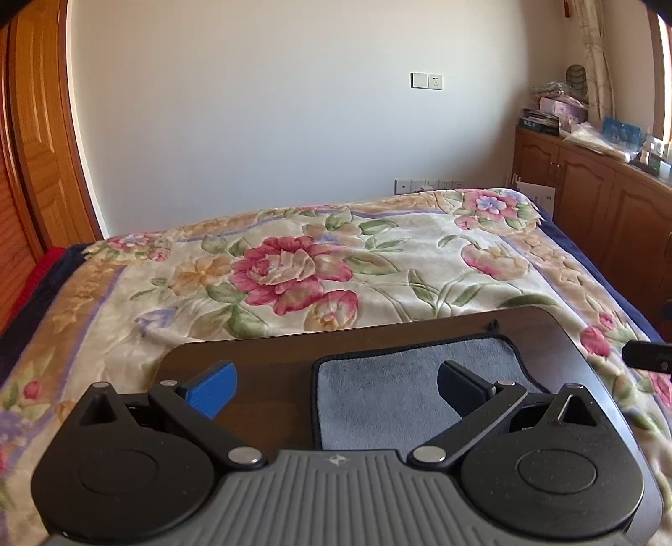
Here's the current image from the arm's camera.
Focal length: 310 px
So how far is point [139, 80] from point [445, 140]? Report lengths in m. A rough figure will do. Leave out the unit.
1.66

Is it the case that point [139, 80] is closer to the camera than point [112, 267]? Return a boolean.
False

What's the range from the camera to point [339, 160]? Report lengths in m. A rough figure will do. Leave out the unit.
1.50

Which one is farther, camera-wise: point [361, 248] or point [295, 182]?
point [295, 182]

